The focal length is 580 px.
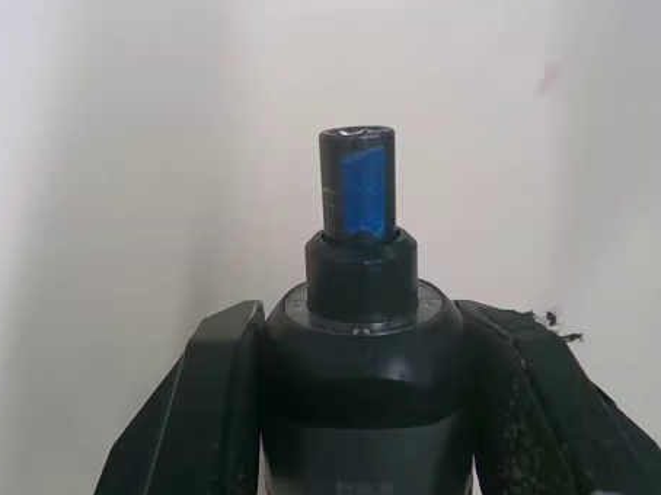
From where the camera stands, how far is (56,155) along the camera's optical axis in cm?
16.5

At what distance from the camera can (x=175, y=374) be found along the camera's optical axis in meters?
0.072

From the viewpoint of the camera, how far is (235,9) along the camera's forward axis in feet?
0.600

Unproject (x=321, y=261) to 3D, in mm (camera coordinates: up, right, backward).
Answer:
(-2, -1, -79)

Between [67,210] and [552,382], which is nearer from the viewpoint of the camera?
[552,382]

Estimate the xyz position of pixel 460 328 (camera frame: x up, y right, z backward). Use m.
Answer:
(-0.012, 0.018, -0.082)

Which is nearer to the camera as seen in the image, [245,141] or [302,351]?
[302,351]

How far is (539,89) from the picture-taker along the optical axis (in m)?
0.182

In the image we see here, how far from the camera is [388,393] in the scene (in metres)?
0.073

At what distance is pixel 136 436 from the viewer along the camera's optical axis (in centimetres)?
6.5

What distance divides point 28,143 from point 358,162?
130 mm

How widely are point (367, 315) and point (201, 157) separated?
0.108 m

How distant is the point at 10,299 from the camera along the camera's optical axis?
0.153 m

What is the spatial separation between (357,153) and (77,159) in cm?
12.0

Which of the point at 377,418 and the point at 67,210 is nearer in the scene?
the point at 377,418

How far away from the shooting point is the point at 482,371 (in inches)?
3.15

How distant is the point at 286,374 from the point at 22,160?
0.126 meters

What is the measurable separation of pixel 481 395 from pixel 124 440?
0.048 metres

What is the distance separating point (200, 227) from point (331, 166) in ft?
0.314

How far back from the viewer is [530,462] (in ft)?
0.216

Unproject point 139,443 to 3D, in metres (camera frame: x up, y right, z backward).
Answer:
(-0.022, -0.022, -0.064)
